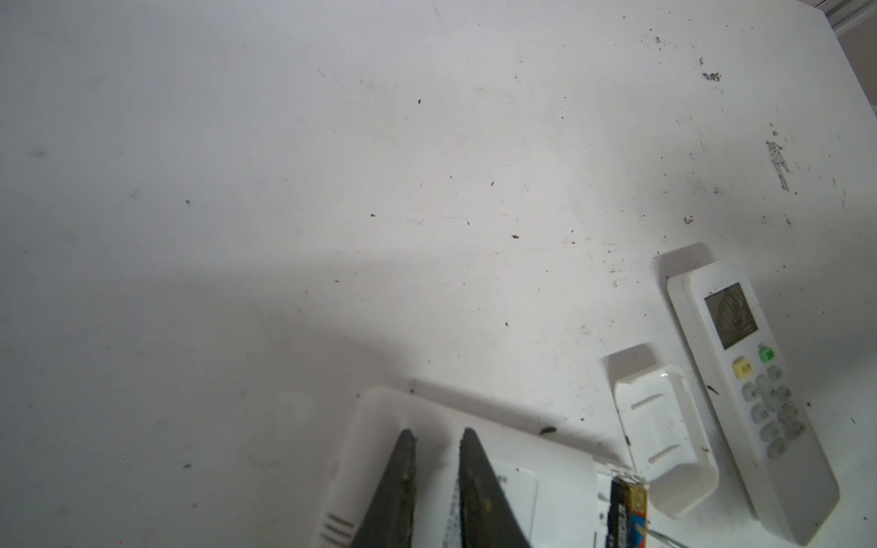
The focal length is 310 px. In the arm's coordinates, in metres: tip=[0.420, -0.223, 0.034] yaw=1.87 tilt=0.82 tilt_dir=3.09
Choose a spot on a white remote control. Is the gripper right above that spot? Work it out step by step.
White remote control: pixel (778, 451)
Where the gripper would land: (426, 440)
Error right in the picture ≈ 0.186 m
Error up in the picture ≈ -0.019 m
Picture right, in the arm's axes = (cos(yaw), sin(yaw)) = (cos(1.87), sin(1.87)) = (-0.295, 0.956)
Picture up, in the arm's axes = (-sin(yaw), cos(yaw)) = (-0.956, -0.295)
Move = error right · picture right + error up · picture up = 0.186 · (-0.295, 0.956) + (-0.019) · (-0.956, -0.295) = (-0.037, 0.183) m
Target = tip + move = (0.420, -0.223) + (-0.037, 0.183) = (0.383, -0.040) m
Distance to move = √((-0.037)² + 0.183²) = 0.187 m
Lined up (within 0.02 m)? 0.187 ≥ 0.02, so no
